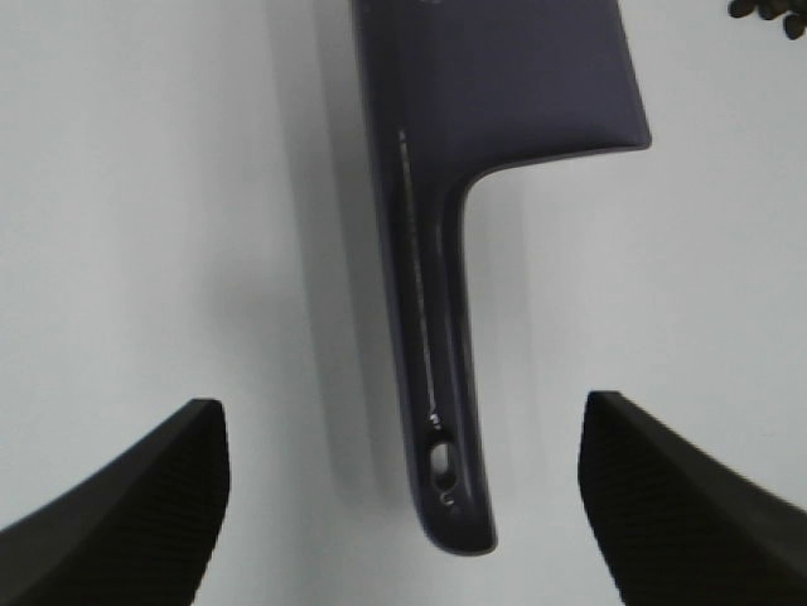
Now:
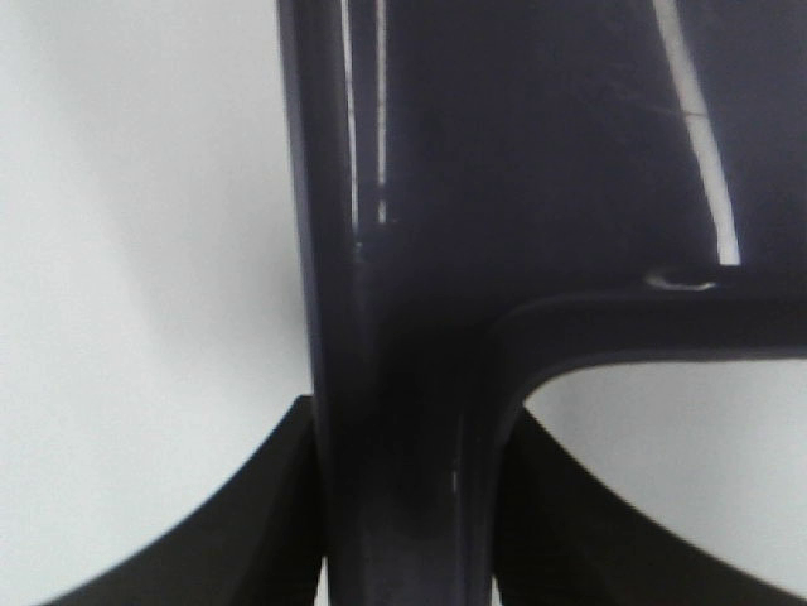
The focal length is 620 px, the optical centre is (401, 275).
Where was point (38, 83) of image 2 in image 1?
[100, 46]
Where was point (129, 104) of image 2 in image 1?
[161, 74]
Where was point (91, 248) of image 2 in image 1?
[101, 160]
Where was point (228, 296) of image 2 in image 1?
[193, 211]
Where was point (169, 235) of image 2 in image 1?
[163, 162]
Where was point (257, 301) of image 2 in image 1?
[213, 218]
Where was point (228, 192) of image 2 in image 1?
[212, 143]
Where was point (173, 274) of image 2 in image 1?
[157, 189]
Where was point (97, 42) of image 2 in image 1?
[151, 32]
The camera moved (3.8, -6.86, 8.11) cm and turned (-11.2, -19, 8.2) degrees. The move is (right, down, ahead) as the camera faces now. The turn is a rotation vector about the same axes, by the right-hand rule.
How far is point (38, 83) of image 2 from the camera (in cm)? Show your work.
In image 1: (100, 46)
Lens distortion: small
Without the rotation = (100, 46) rotated by (11.2, 19, -8.2) degrees = (275, -38)
Parallax in x = 275 - 38 = 237 px
Pixels from centre = 275 - 401 = -126 px
Depth = (focal length · move right - pixels from centre · move ahead) / parallax = (620 · 3.8 - (-126) · 8.11) / 237 = (2356 - (-1021.86)) / 237 = 3377.86 / 237 = 14.3 cm
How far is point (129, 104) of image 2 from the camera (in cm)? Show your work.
In image 1: (161, 74)
Lens distortion: small
Without the rotation = (161, 74) rotated by (11.2, 19, -8.2) degrees = (334, -26)
Parallax in x = 334 - 129 = 205 px
Pixels from centre = 334 - 401 = -67 px
Depth = (focal length · move right - pixels from centre · move ahead) / parallax = (620 · 3.8 - (-67) · 8.11) / 205 = (2356 - (-543.37)) / 205 = 2899.37 / 205 = 14.1 cm
